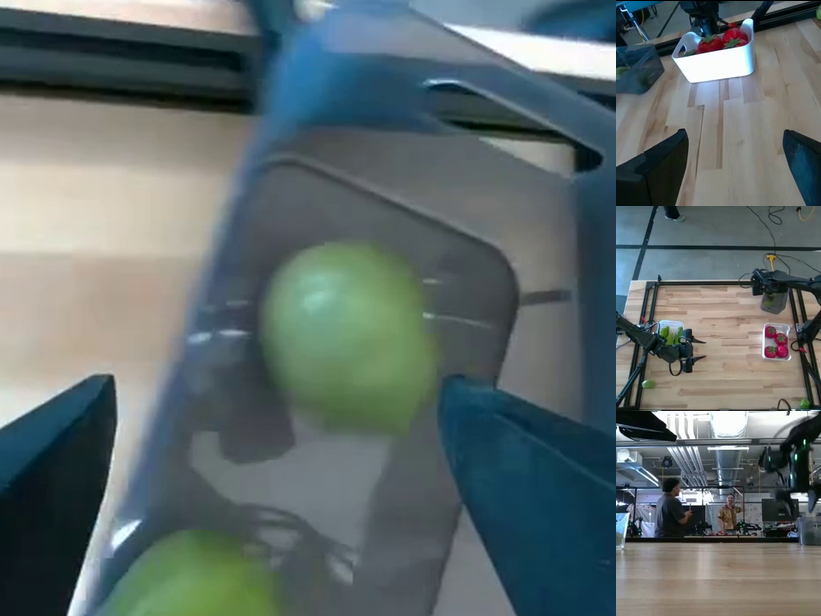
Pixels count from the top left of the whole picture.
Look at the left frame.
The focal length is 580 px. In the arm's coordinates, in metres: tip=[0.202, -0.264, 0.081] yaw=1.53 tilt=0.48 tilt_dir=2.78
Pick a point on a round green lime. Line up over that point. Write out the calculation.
Round green lime: pixel (351, 334)
Where the gripper would land: (224, 391)
Gap right in the picture ≈ 0.032 m
Gap up in the picture ≈ 0.018 m
Picture right, in the arm's axes = (cos(yaw), sin(yaw)) = (cos(1.53), sin(1.53)) = (0.041, 0.999)
Picture up, in the arm's axes = (-sin(yaw), cos(yaw)) = (-0.999, 0.041)
Move = gap right · picture right + gap up · picture up = 0.032 · (0.041, 0.999) + 0.018 · (-0.999, 0.041) = (-0.017, 0.033) m
Goal = tip + move = (0.202, -0.264) + (-0.017, 0.033) = (0.185, -0.231) m
Length of the move = √((-0.017)² + 0.033²) = 0.037 m
Lined up to begin with (within 0.02 m)? 0.037 ≥ 0.02, so no
